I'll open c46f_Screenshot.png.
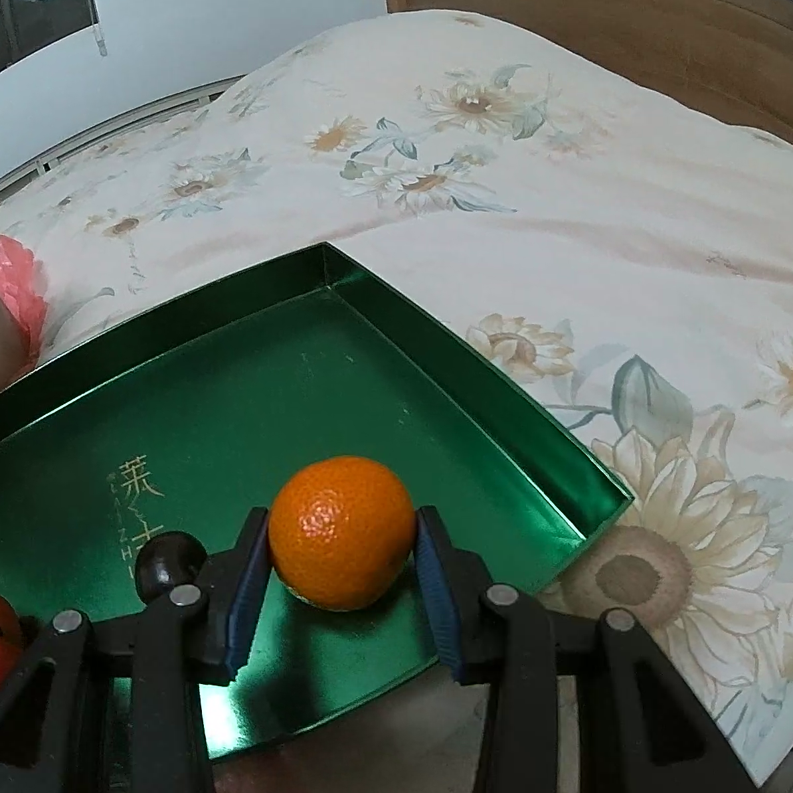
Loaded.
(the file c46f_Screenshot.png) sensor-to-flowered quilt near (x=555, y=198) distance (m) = 0.28
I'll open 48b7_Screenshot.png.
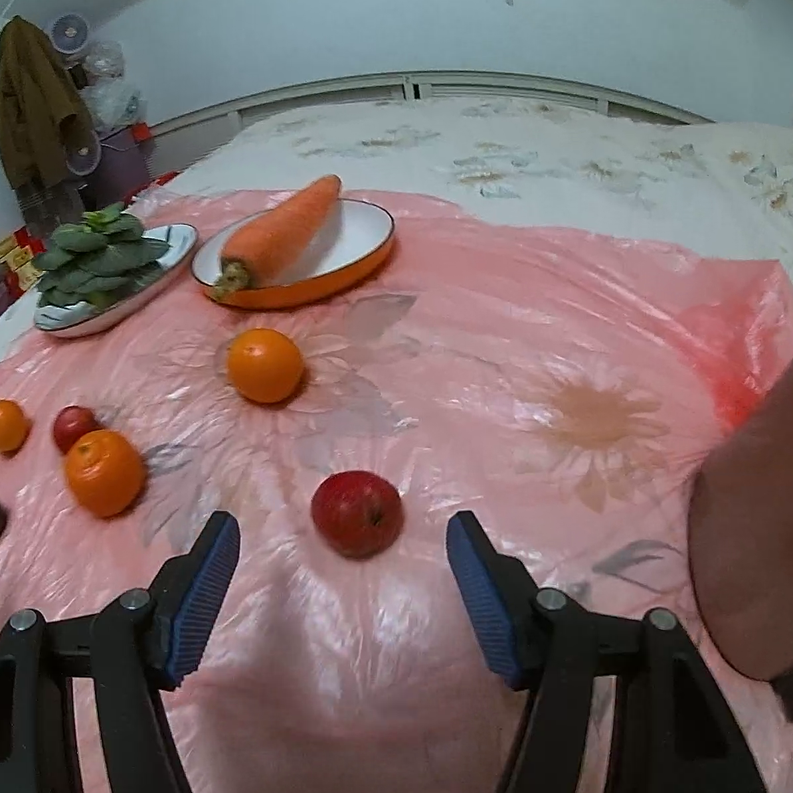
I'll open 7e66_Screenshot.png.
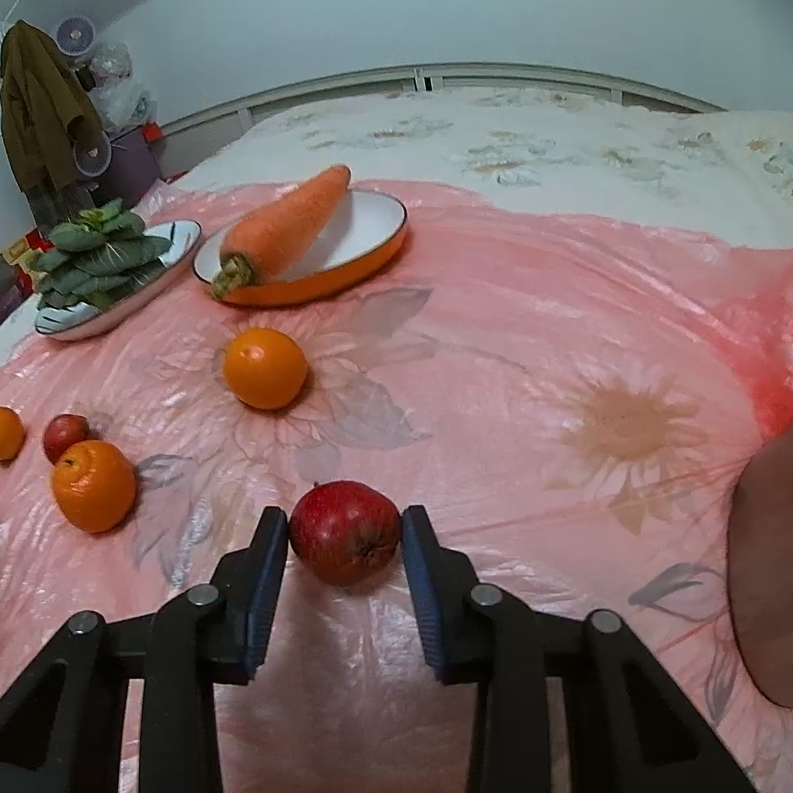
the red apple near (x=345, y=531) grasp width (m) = 0.03
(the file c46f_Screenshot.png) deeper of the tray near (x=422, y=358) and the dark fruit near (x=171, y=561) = tray
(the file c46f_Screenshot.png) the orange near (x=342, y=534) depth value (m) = 0.10
